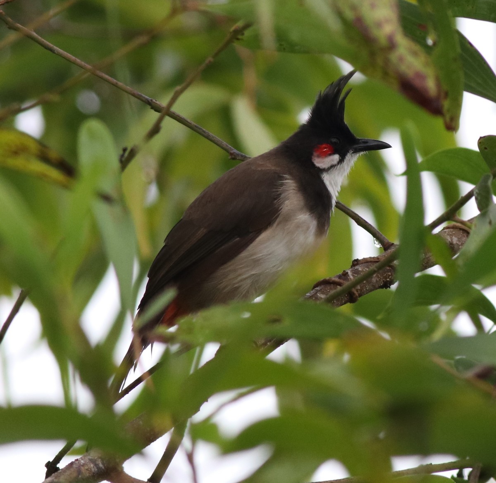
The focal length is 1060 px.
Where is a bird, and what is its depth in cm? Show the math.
Location: (255, 219)
Edges: (113, 383), (354, 70)
Size in pixels = √((354 - 113)² + (383 - 70)²) = 395 px
Physical size ≈ 22.3 cm
Depth = focal length × physical size / size in pixels = 1060 × 22.3 / 395 = 59.8 cm
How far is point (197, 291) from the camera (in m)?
0.60
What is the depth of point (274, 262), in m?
0.59
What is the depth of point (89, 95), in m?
0.66
